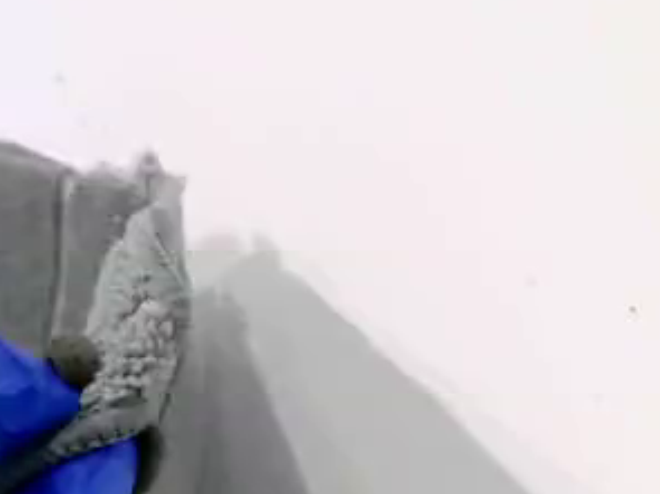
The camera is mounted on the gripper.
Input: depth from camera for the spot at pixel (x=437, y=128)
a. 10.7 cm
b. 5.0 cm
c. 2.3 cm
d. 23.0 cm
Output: d. 23.0 cm
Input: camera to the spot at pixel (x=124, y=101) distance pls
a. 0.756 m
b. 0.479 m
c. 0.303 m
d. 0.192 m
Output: c. 0.303 m
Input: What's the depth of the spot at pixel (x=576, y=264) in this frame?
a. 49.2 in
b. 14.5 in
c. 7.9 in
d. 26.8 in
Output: c. 7.9 in
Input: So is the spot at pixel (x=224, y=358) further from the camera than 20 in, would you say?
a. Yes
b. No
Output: b. No
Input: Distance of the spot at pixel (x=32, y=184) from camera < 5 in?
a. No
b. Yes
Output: a. No
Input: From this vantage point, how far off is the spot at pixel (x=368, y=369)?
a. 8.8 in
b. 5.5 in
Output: a. 8.8 in
